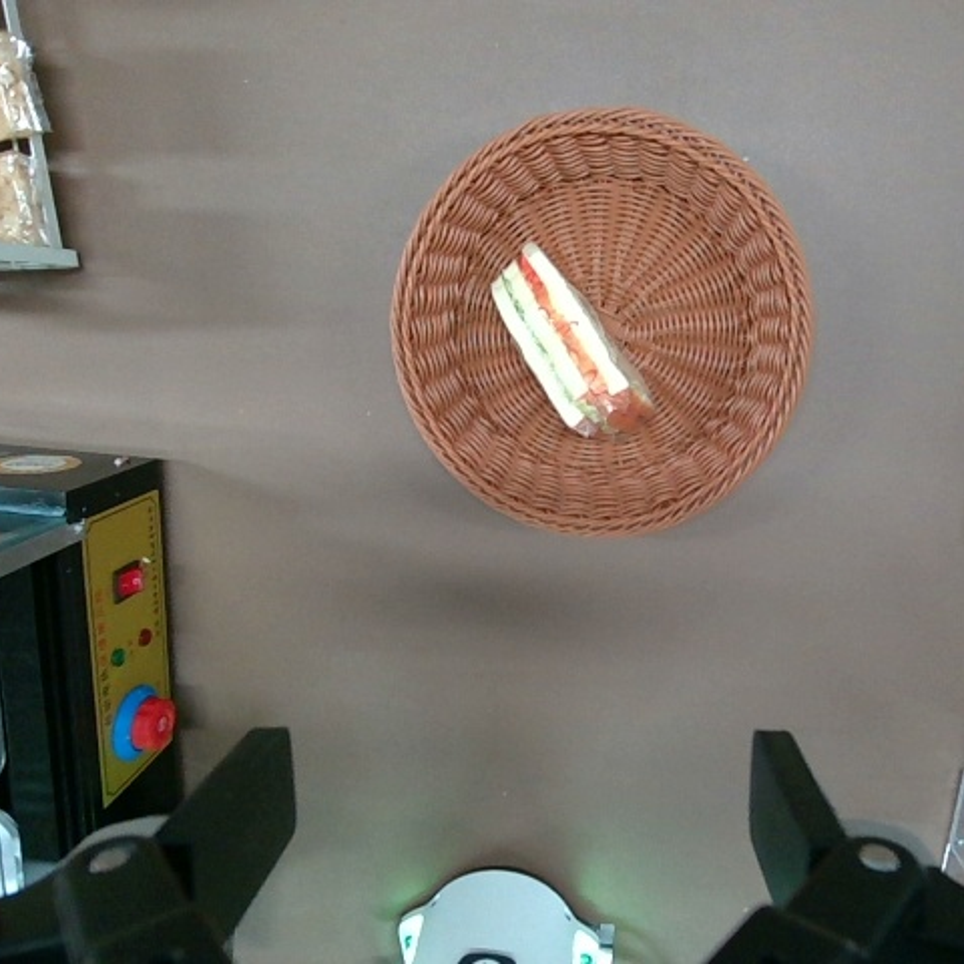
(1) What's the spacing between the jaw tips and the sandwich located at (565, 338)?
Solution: 366 mm, roughly.
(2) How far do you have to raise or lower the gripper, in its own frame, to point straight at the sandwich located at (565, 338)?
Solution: Go 93 mm up.
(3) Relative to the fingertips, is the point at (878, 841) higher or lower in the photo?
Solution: The point at (878, 841) is lower in the photo.
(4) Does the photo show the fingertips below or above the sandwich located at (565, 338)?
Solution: The fingertips appear below the sandwich located at (565, 338) in the photo.
